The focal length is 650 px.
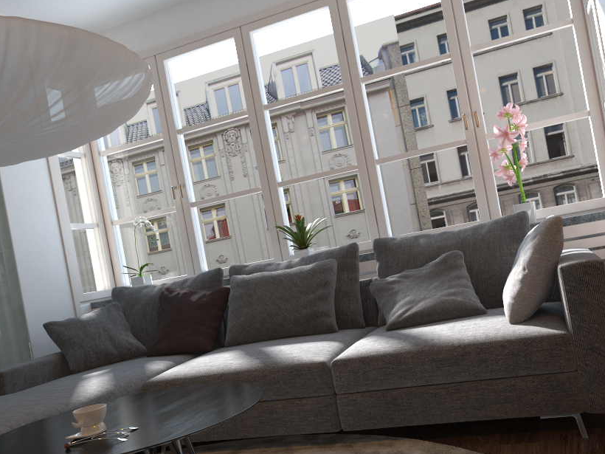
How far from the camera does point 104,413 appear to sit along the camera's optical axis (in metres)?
1.76

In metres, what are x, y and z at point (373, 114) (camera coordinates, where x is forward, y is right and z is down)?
(59.57, 6.40, -10.05)

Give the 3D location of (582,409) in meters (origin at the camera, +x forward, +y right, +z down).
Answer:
(2.39, 1.03, 0.67)

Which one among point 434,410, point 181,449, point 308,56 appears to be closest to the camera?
point 181,449

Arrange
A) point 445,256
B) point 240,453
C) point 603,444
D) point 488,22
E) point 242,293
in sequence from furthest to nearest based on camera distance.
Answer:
point 488,22 → point 242,293 → point 445,256 → point 240,453 → point 603,444

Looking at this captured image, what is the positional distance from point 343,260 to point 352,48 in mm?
1449

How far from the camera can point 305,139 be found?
6218cm

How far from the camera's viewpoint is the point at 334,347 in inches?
117

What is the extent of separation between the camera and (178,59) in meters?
39.6

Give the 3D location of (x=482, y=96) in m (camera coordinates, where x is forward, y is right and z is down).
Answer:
(56.42, 15.22, -11.03)

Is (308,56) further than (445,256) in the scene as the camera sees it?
Yes

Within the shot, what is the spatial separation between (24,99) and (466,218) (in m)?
57.4

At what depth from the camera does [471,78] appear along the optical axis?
399 cm

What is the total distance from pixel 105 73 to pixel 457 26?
2.55 m

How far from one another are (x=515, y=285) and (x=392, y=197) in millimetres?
57036

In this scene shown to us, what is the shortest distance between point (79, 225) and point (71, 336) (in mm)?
1174

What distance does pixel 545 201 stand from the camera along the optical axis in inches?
2135

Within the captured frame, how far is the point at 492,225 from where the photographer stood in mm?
3389

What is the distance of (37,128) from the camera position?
2.25 m

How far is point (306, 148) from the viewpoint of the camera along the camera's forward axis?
204 feet

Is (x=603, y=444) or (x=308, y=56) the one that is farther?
(x=308, y=56)

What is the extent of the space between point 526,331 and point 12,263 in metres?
3.05

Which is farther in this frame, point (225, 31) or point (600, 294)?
point (225, 31)
